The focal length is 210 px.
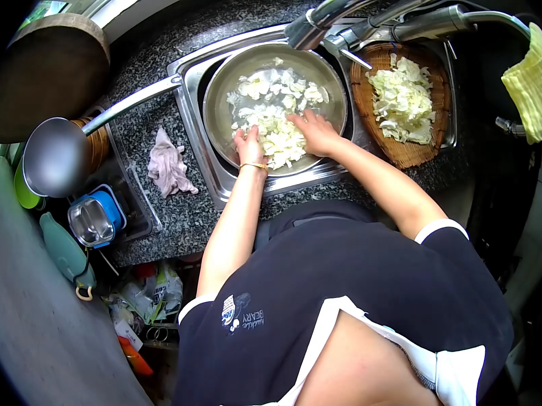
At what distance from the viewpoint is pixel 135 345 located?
0.741 metres

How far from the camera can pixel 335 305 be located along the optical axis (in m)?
0.170

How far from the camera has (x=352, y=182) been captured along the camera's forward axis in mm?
473

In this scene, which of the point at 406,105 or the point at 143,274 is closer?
the point at 406,105

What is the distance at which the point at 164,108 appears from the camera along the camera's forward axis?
1.269 feet

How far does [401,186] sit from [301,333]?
0.268 metres

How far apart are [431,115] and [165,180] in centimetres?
67.1

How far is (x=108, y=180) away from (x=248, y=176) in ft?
1.448

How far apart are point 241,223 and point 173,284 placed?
3.268ft

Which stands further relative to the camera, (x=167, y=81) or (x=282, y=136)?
(x=282, y=136)

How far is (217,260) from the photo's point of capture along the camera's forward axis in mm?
337

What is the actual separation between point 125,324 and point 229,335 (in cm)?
104.8

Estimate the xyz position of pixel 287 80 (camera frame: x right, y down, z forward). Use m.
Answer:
(0.033, -0.282, 0.420)

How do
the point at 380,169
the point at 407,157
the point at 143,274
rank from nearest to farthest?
the point at 380,169 < the point at 407,157 < the point at 143,274

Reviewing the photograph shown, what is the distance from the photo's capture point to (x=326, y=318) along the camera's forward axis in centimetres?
16.5

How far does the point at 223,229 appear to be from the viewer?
14.30 inches

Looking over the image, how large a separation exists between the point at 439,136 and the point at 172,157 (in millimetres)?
661

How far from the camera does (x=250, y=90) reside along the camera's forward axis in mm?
430

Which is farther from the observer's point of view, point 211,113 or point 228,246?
point 211,113

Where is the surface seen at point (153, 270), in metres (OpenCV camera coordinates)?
(-0.762, 0.423, 1.137)

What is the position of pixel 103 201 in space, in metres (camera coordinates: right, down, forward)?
(-0.412, -0.009, 0.389)

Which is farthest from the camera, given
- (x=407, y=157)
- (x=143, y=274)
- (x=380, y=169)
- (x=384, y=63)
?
(x=143, y=274)

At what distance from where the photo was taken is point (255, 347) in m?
0.148
